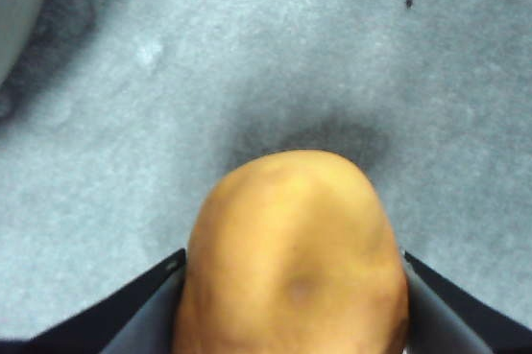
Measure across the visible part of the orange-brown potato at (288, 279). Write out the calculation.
Actual span: about 5.4 cm
Endpoints: (185, 279), (405, 279)
Apparent span = 405 - 185 = 220 px
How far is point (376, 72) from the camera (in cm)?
14.5
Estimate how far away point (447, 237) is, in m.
0.150
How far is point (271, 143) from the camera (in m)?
0.150
